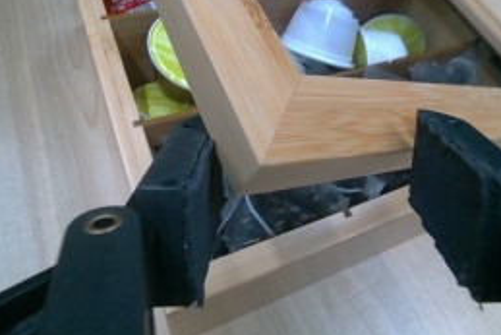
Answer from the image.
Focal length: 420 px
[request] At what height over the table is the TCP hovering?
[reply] The drop is 142 mm.
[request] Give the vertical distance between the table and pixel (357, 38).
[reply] It's 63 mm up.
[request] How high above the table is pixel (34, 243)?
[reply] It's 0 mm up.
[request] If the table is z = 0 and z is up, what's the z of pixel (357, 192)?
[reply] Its height is 57 mm.
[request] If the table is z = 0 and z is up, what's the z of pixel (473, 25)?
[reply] Its height is 80 mm.
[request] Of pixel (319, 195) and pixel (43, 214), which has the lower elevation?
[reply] Pixel (43, 214) is lower.
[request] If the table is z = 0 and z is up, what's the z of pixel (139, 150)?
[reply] Its height is 75 mm.
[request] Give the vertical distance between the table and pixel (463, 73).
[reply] It's 74 mm up.
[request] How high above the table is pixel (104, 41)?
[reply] Its height is 75 mm.
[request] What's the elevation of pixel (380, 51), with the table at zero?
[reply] It's 64 mm up.
